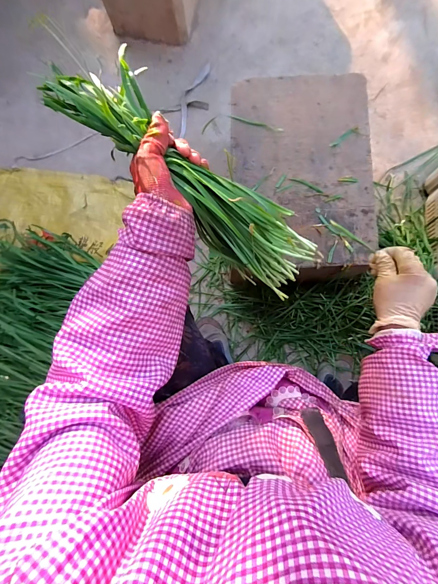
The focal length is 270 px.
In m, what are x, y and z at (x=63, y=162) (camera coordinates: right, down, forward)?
(-0.467, -0.388, 0.813)

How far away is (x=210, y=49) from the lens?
82.6cm

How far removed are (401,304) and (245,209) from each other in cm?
23.4

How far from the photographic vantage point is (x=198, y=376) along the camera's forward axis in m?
0.394

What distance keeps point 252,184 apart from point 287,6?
0.725m

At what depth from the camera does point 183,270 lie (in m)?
0.328

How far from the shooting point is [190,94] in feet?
2.653

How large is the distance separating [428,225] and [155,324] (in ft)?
2.446

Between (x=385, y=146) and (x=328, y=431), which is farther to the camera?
(x=385, y=146)

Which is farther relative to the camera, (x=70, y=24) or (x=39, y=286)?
(x=70, y=24)

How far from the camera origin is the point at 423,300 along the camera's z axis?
1.137ft

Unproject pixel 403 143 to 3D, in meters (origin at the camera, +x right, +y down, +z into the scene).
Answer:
(0.518, -0.417, 0.762)

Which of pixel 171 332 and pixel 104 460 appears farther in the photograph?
pixel 171 332

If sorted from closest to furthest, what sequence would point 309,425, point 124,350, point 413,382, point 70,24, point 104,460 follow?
point 104,460 → point 124,350 → point 413,382 → point 309,425 → point 70,24

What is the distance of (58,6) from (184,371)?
4.094 feet

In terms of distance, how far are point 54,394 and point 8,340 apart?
0.540 metres

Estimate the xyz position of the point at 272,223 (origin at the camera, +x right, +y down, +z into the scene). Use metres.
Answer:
(0.070, -0.089, 0.355)

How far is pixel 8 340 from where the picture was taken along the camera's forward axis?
0.673m

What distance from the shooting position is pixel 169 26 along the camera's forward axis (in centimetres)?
78.1

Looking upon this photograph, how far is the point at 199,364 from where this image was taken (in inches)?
15.74

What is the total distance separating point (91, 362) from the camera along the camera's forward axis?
11.38 inches

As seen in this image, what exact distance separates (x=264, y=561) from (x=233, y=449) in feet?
0.575

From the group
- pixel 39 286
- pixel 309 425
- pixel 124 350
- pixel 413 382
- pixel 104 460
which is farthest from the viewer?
pixel 39 286
